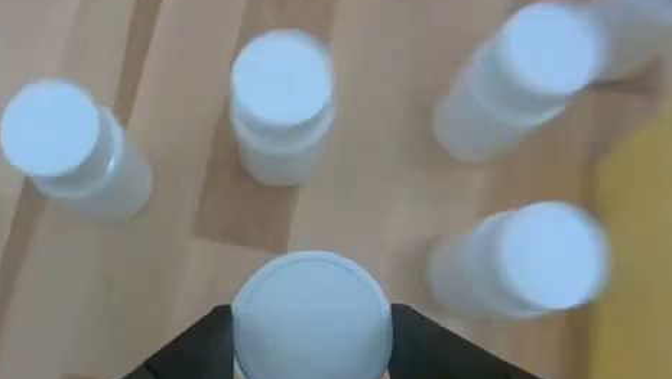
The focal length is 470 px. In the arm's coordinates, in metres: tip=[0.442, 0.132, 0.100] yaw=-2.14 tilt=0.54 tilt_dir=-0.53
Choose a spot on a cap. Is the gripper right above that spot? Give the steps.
Cap: at (311, 305)
Where the gripper would land: (312, 322)
Gap right in the picture ≈ -0.001 m
Gap up in the picture ≈ 0.004 m
Picture right, in the arm's axes = (cos(yaw), sin(yaw)) = (cos(-2.14), sin(-2.14)) = (-0.539, -0.842)
Picture up, in the arm's axes = (-sin(yaw), cos(yaw)) = (0.842, -0.539)
Move = gap right · picture right + gap up · picture up = -0.001 · (-0.539, -0.842) + 0.004 · (0.842, -0.539) = (0.004, -0.001) m
Target = tip + move = (0.442, 0.132) + (0.004, -0.001) = (0.446, 0.131) m
Length of the move = √(0.004² + (-0.001)²) = 0.004 m
Lined up (within 0.02 m)? 0.004 < 0.02, so yes
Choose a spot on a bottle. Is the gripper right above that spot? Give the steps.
Bottle: at (67, 146)
Where the gripper would land: (312, 322)
Gap right in the picture ≈ -0.080 m
Gap up in the picture ≈ 0.059 m
Picture right, in the arm's axes = (cos(yaw), sin(yaw)) = (cos(-2.14), sin(-2.14)) = (-0.539, -0.842)
Picture up, in the arm's axes = (-sin(yaw), cos(yaw)) = (0.842, -0.539)
Move = gap right · picture right + gap up · picture up = -0.080 · (-0.539, -0.842) + 0.059 · (0.842, -0.539) = (0.093, 0.036) m
Target = tip + move = (0.442, 0.132) + (0.093, 0.036) = (0.535, 0.168) m
Length of the move = √(0.093² + 0.036²) = 0.100 m
Lined up (within 0.02 m)? 0.100 ≥ 0.02, so no
